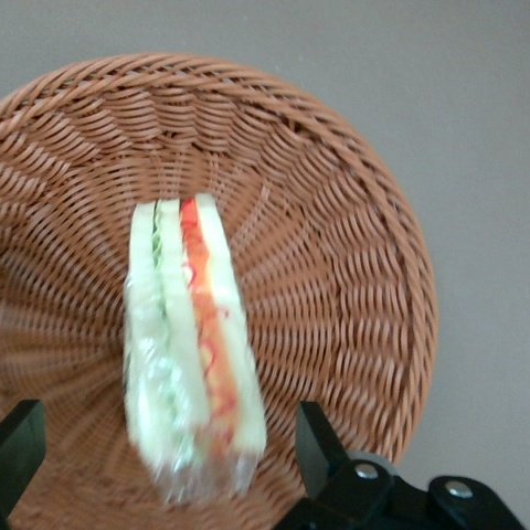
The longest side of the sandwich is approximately 14.9 cm.
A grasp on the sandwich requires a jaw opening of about 5.6 cm.
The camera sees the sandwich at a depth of 17.4 cm.
